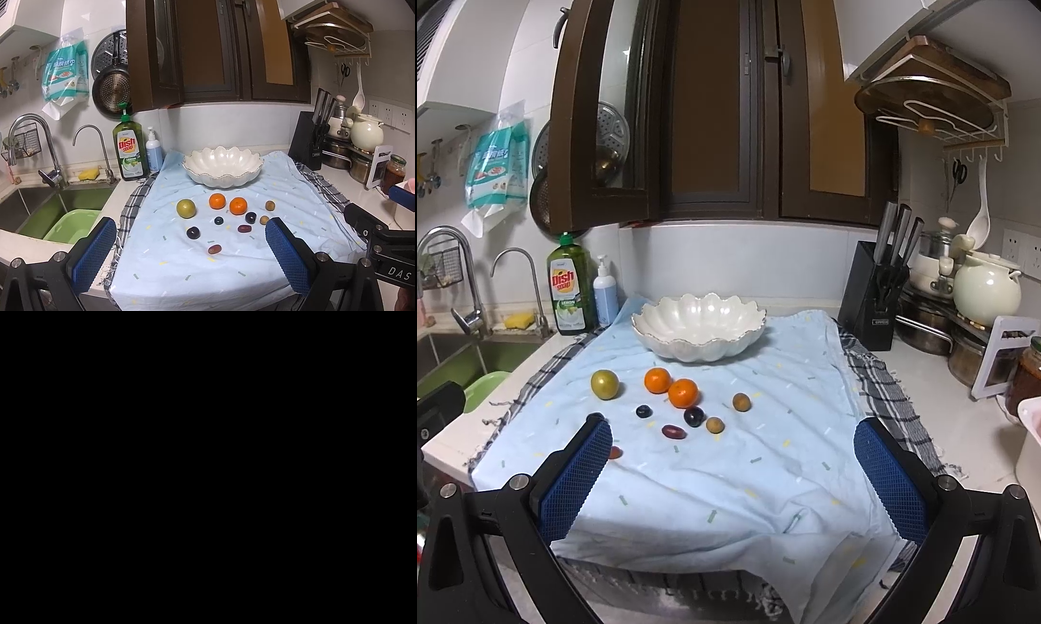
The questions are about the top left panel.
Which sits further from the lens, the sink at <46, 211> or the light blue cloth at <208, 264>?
The sink.
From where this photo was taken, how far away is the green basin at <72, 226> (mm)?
662 mm.
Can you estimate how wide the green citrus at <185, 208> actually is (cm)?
4.8 cm.
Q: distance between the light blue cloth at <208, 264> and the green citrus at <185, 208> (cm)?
16.1 cm.
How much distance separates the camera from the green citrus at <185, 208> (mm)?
435 mm.
